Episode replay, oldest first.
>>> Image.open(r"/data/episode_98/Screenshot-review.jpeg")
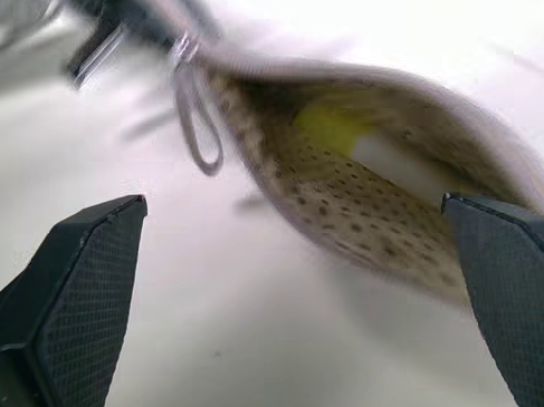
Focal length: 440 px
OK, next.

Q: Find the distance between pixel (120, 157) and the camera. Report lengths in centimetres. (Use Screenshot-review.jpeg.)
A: 27.7
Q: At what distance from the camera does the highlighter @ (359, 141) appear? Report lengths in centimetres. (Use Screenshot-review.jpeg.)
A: 22.9
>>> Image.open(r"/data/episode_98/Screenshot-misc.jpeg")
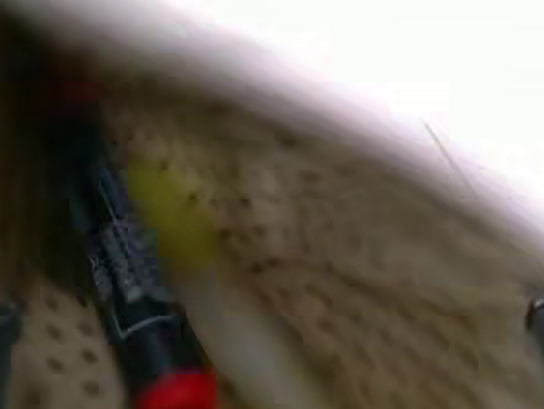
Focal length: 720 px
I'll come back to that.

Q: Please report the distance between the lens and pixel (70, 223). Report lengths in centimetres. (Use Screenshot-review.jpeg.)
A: 7.6
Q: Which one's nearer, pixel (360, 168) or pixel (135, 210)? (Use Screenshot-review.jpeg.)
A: pixel (135, 210)
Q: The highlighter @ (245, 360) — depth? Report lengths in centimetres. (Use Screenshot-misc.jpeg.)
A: 19.9
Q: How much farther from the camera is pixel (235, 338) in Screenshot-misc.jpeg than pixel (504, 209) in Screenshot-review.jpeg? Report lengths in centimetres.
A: 11.3
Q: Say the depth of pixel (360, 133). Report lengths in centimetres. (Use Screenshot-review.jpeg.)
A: 22.9
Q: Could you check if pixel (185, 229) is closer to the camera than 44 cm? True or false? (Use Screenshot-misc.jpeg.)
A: true
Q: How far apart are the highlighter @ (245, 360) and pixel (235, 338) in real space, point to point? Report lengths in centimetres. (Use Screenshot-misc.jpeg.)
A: 0.7
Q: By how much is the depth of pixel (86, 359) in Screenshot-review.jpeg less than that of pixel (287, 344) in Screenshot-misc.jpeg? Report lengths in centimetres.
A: 13.6
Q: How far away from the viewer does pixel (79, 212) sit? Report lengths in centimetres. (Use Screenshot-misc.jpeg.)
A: 18.6
